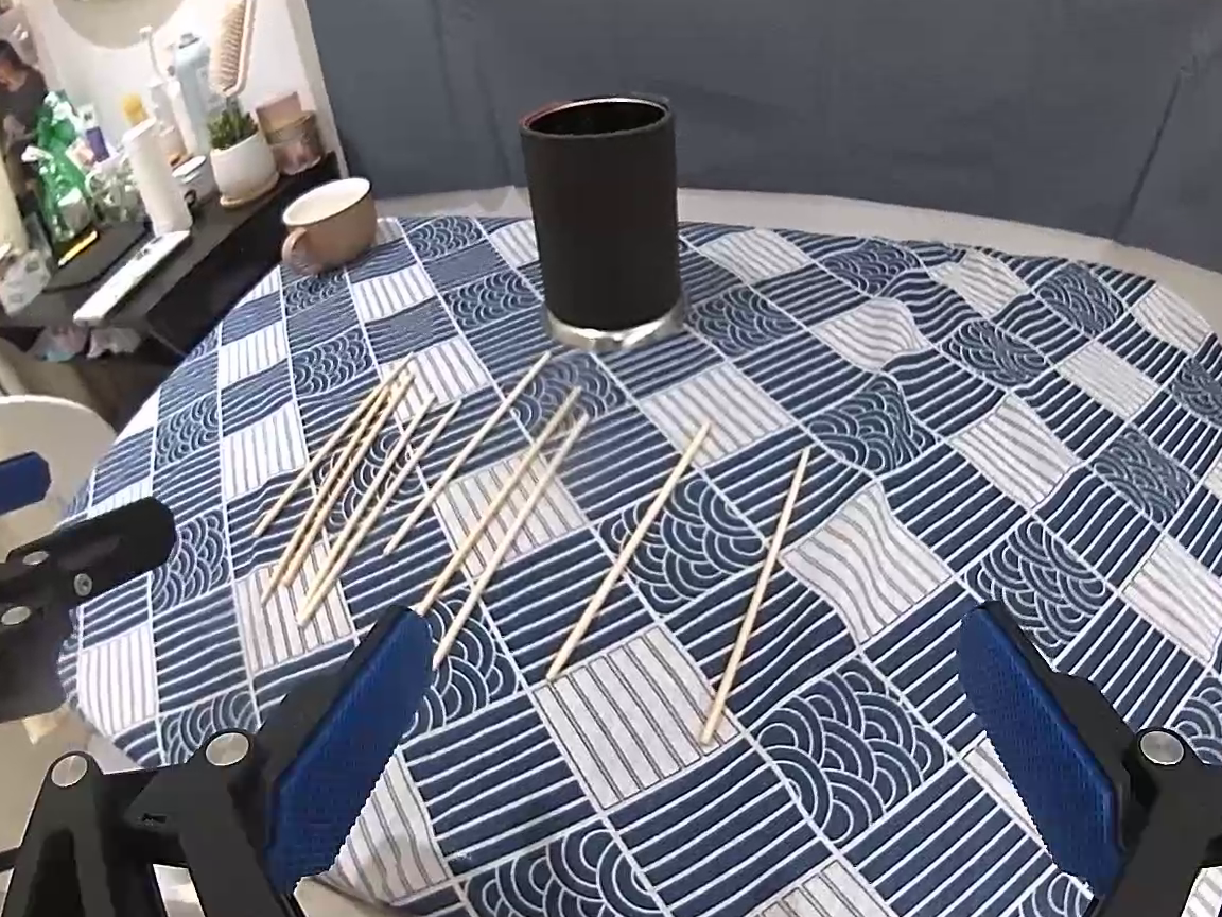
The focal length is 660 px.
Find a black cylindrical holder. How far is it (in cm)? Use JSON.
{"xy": [601, 160], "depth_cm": 38.7}
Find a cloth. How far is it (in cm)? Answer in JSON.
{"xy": [1044, 437], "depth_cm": 39.6}
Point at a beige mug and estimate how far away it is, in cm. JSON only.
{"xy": [330, 222], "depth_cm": 55.7}
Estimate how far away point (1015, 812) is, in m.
0.234
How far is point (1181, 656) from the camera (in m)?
0.274
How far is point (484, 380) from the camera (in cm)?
46.2
